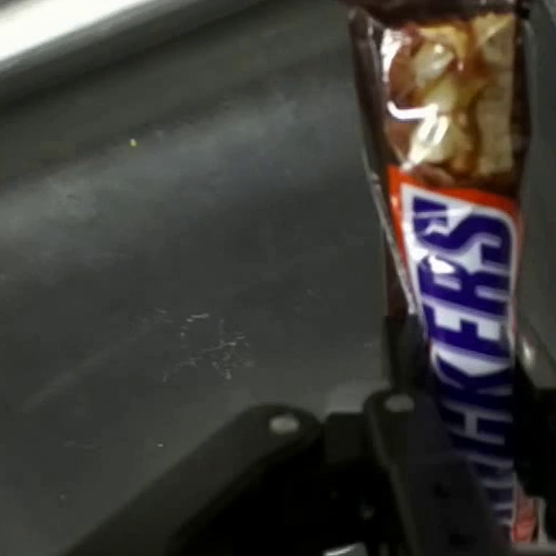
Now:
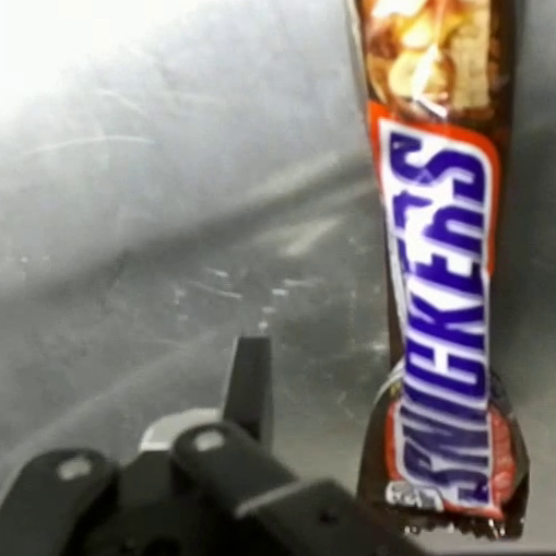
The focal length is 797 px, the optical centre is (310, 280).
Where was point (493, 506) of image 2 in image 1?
hidden
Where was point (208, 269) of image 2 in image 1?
[157, 309]
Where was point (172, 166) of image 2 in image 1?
[142, 267]
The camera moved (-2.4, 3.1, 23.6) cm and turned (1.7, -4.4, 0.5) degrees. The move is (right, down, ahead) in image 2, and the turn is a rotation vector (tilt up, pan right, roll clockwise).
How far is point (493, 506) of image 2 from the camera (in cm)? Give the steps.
In image 1: hidden, so can't triangulate
Depth ≈ 16.3 cm
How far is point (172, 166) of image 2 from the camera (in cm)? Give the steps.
In image 1: (142, 267)
Lens distortion: small
With the camera's turn undone = (142, 267) rotated by (-1.7, 4.4, -0.5) degrees = (205, 292)
Parallax in y = 292 - 166 = 126 px
Pixels from centre = 292 - 280 = 12 px
Depth = (focal length * move down - pixels from centre * move ahead) / parallax = (797 * 3.1 - 12 * 23.6) / 126 = (2470.7 - 283.2) / 126 = 2187.5 / 126 = 17.4 cm
